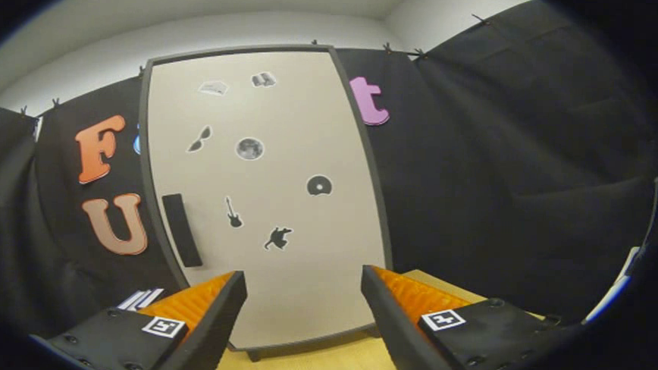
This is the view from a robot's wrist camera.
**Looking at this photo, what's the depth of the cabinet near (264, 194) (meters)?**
I'd say 0.392 meters.

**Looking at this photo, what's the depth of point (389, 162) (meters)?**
I'd say 1.129 meters.

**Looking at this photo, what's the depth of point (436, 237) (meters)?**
I'd say 1.153 meters.

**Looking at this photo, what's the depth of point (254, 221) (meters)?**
I'd say 0.386 meters.

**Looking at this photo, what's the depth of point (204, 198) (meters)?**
I'd say 0.360 meters.

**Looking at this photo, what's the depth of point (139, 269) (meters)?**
I'd say 0.662 meters.

